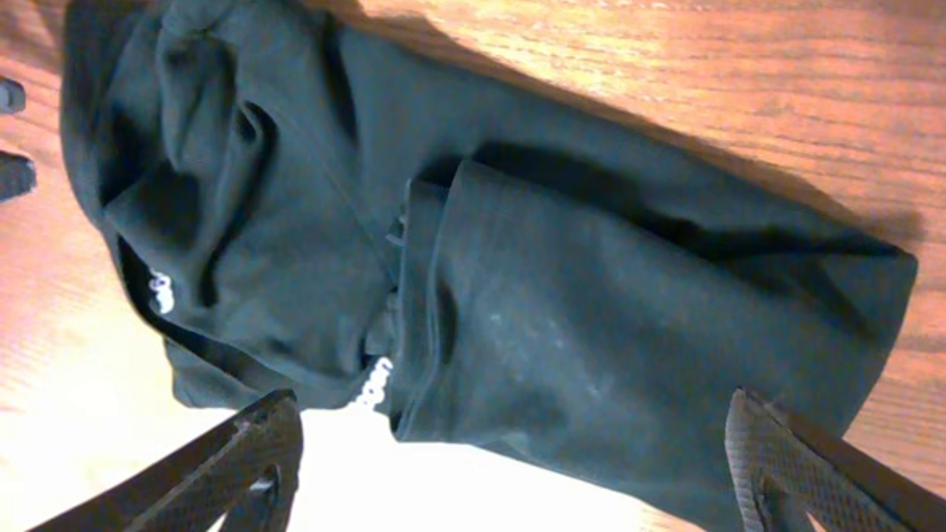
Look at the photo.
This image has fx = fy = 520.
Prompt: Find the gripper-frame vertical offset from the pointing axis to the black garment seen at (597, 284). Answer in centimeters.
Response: Move the gripper 2.9cm down.

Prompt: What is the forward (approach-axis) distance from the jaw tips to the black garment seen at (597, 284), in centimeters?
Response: 10.6cm in the pointing direction.

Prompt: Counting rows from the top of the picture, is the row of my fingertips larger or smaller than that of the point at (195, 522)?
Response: The row number is smaller for the fingertips.

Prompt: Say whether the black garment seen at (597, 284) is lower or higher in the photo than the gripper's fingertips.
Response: In the photo, the black garment seen at (597, 284) appears higher than the gripper's fingertips.

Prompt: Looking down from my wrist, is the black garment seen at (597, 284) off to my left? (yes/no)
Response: no

